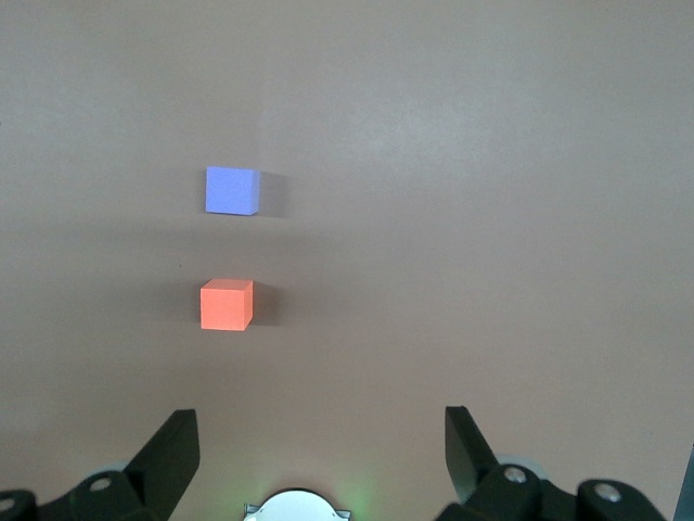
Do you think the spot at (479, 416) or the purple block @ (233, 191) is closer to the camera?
The purple block @ (233, 191).
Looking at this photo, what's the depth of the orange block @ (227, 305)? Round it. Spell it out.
Fifty-nine centimetres.
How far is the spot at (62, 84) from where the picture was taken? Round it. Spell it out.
Fifty-eight centimetres.
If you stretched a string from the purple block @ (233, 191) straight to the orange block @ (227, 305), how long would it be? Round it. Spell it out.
Sixteen centimetres.
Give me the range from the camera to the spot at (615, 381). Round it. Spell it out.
Sixty-nine centimetres.
